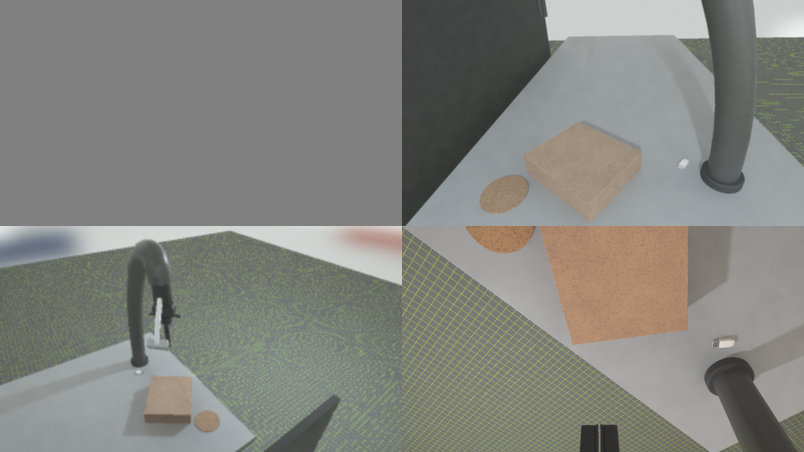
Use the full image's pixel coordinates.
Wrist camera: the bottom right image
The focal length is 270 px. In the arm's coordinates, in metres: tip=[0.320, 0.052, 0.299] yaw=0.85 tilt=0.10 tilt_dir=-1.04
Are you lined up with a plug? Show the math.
Plug: pixel (723, 343)
Where the gripper would land: (604, 238)
Error right in the image ≈ 0.217 m
Error up in the image ≈ -0.197 m
Image right, in the arm's axes = (cos(yaw), sin(yaw)) = (cos(0.85), sin(0.85)) = (0.660, 0.751)
Image up, in the arm's axes = (-sin(yaw), cos(yaw)) = (-0.751, 0.660)
Move = error right × image right + error up × image up = 0.217 × (0.660, 0.751) + (-0.197) × (-0.751, 0.660) = (0.291, 0.033) m
Goal = tip + move = (0.320, 0.052) + (0.291, 0.033) = (0.611, 0.085) m
Length of the move = √(0.291² + 0.033²) = 0.293 m
Lined up (within 0.02 m)? 0.293 ≥ 0.02, so no
